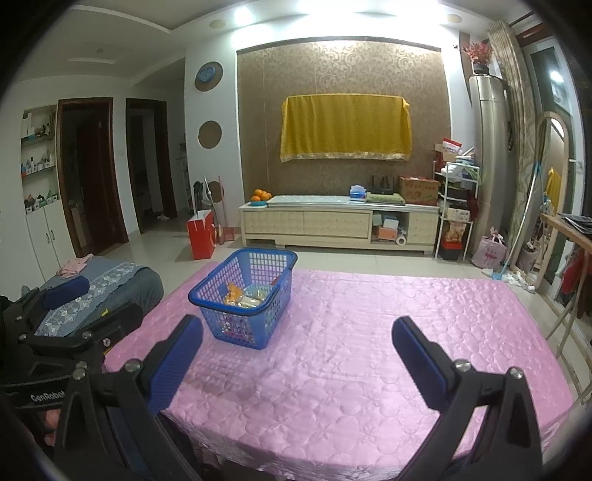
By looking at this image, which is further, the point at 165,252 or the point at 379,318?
the point at 165,252

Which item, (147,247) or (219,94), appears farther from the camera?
(147,247)

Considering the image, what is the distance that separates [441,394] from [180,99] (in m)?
4.059

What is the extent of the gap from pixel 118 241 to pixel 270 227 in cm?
229.2

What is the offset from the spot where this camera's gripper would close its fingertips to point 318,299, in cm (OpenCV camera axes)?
(5.7, 9.2, 47.8)

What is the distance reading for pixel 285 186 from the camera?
2.139 meters

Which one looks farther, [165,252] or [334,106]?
[165,252]

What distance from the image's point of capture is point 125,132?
81.66 inches

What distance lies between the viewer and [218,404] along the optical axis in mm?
312

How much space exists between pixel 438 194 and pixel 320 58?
1.624 m

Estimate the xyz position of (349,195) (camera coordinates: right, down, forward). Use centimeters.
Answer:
(48.4, -52.9, 204.1)

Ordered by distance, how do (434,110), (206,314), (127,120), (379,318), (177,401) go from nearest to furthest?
(177,401), (206,314), (379,318), (434,110), (127,120)

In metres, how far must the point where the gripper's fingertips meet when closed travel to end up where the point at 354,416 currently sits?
0.295

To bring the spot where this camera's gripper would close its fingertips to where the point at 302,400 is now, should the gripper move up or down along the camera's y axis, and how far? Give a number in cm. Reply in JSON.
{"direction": "down", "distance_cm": 21.7}

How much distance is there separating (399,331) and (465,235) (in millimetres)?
2010

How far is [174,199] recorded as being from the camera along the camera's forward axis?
328.5cm

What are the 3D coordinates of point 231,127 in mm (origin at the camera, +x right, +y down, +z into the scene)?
(-662, -1244, 1950)

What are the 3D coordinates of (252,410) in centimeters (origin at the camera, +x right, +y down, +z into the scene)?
(-7.5, 26.6, 30.7)

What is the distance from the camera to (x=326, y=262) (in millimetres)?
1727

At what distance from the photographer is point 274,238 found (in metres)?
1.976

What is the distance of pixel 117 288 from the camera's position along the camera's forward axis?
2.181 feet

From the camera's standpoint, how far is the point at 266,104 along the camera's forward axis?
5.974 feet

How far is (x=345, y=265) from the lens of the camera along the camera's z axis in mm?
1658

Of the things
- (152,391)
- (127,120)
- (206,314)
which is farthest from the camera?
(127,120)

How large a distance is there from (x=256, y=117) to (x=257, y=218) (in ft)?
3.318

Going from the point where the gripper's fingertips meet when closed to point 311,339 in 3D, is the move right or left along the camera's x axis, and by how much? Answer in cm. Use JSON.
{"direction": "right", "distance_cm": 2.9}

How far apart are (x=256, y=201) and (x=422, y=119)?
1.713 metres
